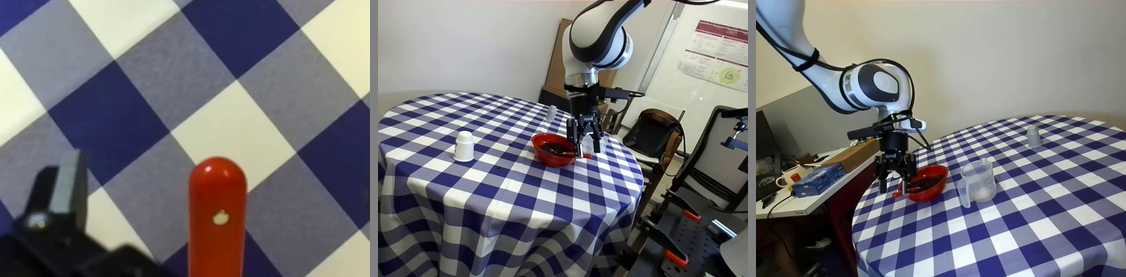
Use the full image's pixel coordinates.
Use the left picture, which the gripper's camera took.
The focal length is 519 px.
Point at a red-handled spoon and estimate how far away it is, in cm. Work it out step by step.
Location: (218, 229)
Endpoints: (188, 224), (245, 224)
Apparent span = 245 - 188 = 57 px
Physical span ≈ 1.7 cm
Distance = focal length × physical span / apparent span = 519 × 1.7 / 57 = 15.5 cm
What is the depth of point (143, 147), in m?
0.243
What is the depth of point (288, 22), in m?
0.252
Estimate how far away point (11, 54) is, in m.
0.251
